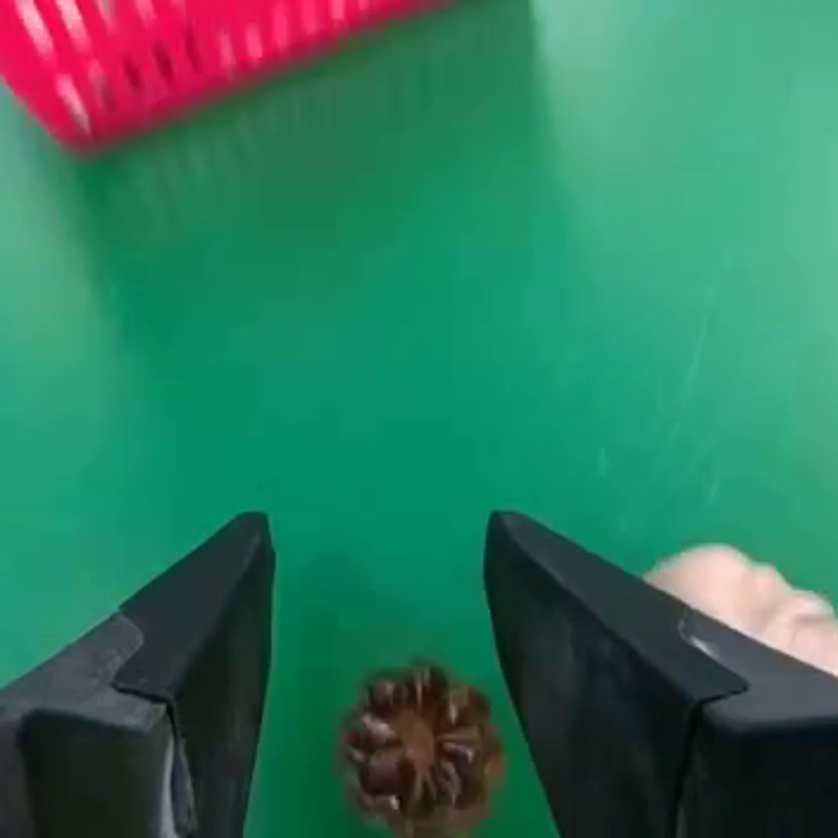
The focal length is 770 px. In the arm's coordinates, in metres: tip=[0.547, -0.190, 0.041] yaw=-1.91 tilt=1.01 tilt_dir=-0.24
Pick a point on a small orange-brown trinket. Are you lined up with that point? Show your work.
Small orange-brown trinket: pixel (417, 746)
Going straight down, the gripper lands at: (386, 593)
Error right in the image ≈ 0.004 m
Error up in the image ≈ -0.023 m
Image right, in the arm's axes = (cos(yaw), sin(yaw)) = (cos(-1.91), sin(-1.91)) = (-0.333, -0.943)
Image up, in the arm's axes = (-sin(yaw), cos(yaw)) = (0.943, -0.333)
Move = error right · image right + error up · image up = 0.004 · (-0.333, -0.943) + (-0.023) · (0.943, -0.333) = (-0.023, 0.004) m
Target = tip + move = (0.547, -0.190) + (-0.023, 0.004) = (0.524, -0.186) m
Distance to move = √((-0.023)² + 0.004²) = 0.023 m
Lined up (within 0.02 m)? 0.023 ≥ 0.02, so no
